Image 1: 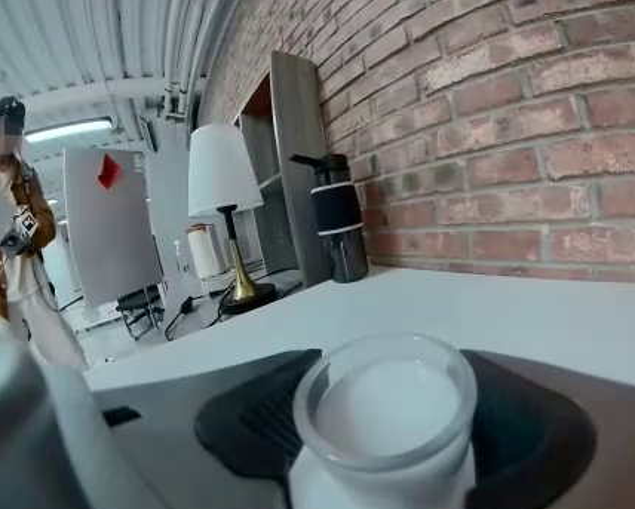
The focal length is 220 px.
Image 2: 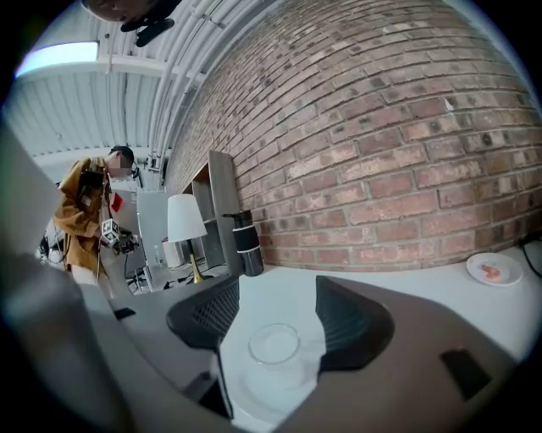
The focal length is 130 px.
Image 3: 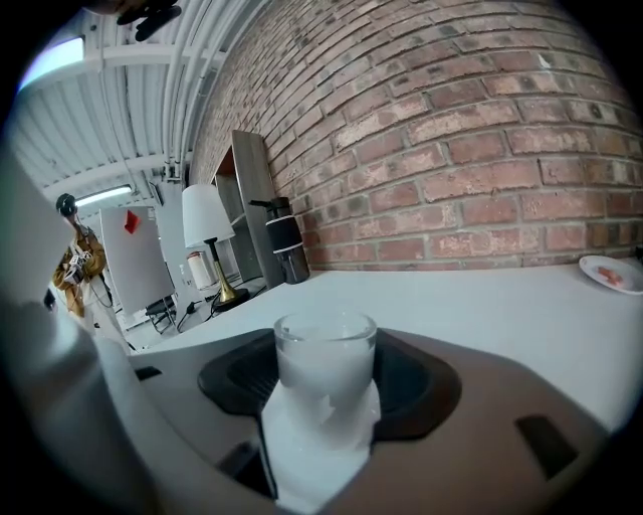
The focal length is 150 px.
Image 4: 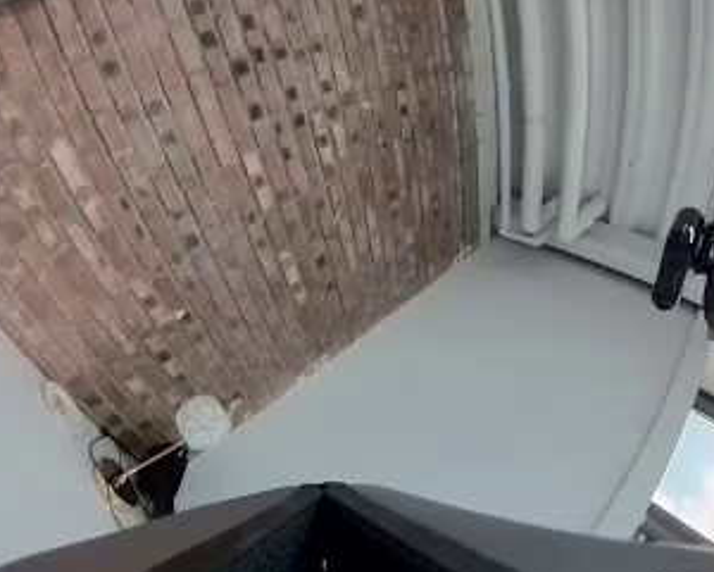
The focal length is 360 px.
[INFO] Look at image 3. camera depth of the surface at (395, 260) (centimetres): 33
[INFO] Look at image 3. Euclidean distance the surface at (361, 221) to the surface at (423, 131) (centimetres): 23
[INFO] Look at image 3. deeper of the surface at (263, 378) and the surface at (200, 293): surface at (200, 293)
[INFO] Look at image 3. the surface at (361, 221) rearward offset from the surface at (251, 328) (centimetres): 12
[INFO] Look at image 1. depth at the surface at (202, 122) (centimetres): 251
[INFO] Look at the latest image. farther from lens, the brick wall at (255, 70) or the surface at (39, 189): brick wall at (255, 70)
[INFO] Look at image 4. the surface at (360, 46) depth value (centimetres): 98
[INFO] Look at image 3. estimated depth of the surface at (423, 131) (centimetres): 21
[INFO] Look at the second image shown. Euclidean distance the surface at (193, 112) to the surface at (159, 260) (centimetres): 153
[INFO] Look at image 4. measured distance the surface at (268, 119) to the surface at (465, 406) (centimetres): 108
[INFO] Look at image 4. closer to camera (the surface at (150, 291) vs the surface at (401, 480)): surface at (150, 291)
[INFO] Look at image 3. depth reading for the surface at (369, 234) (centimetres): 35
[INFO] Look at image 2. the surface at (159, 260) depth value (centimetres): 79
